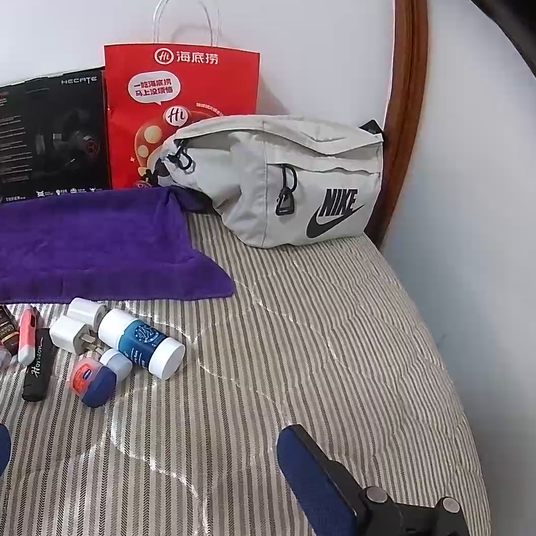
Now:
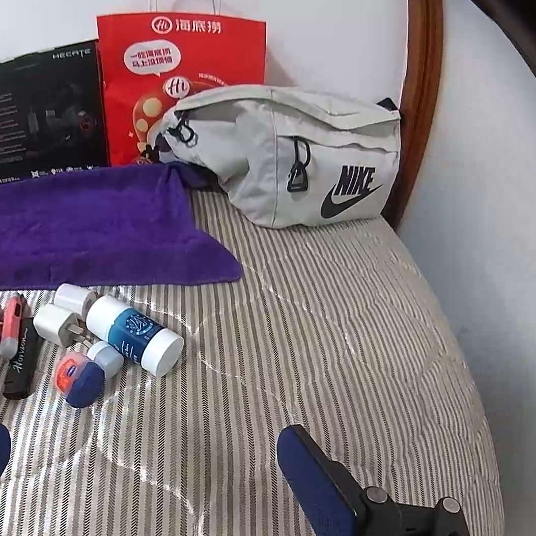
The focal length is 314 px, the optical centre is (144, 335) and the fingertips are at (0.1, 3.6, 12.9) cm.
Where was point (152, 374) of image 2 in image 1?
[158, 378]
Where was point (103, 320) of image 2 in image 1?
[113, 331]
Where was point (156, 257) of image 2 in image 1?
[156, 274]
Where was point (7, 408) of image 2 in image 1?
[26, 409]
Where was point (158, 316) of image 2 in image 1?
[161, 327]
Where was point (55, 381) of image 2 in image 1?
[71, 383]
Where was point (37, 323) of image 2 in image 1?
[53, 333]
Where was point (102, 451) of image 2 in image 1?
[115, 444]
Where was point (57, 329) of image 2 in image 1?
[72, 338]
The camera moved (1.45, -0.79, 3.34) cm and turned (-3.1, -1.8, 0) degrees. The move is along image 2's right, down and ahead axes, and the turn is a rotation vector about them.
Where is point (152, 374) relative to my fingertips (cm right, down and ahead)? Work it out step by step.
In image 1: (158, 378)
Lens distortion: small
Without the rotation = (158, 378) rotated by (3.1, 1.8, 0) degrees = (168, 361)
Parallax in x = 168 - 152 = 16 px
Pixels from centre = 168 - 144 = 24 px
Depth = (focal length · move right - pixels from centre · move ahead) / parallax = (314 · 1.45 - 24 · 3.34) / 16 = (455.3 - 80.16) / 16 = 375.14 / 16 = 23.4 cm
Right of the camera = (x - centre x) · depth / focal length = (152 - 144) · 23.4 / 314 = 0.6 cm
Down from the camera = (y - centre y) · depth / focal length = (374 - 335) · 23.4 / 314 = 2.9 cm
Offset = (right, down, depth) - fingertips = (0.6, 2.9, 23.4) - (0.1, 3.6, 12.9) = (0.5, -0.7, 10.5) cm
Between the fingers? no
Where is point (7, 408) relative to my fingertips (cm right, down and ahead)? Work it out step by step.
In image 1: (26, 409)
Lens distortion: too large to triangulate
Estimated depth ≈ 23.3 cm
Right of the camera ≈ -11.1 cm
Down from the camera ≈ 6.0 cm
Offset = (right, down, depth) - fingertips = (-11.1, 6.0, 23.3) - (0.1, 3.6, 12.9) = (-11.2, 2.4, 10.4) cm
Between the fingers? no
